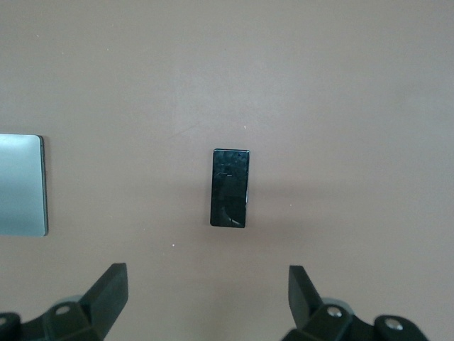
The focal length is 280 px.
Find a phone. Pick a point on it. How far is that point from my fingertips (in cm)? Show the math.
Where the fingertips would meet: pixel (210, 271), depth ≈ 16.4 cm
Phone: pixel (230, 187), depth ≈ 54.6 cm
Forward = object depth − fingertip depth = 54.6 − 16.4 = 38.2 cm
Right of the fingertips ≈ 1.5 cm
Down from the fingertips ≈ -2.7 cm
Distance = √(forward² + right² + down²) = √(38.2² + 1.5² + (-2.7)²) = 38.3 cm
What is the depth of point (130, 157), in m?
0.556
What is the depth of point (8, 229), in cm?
57.3
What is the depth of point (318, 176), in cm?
54.9
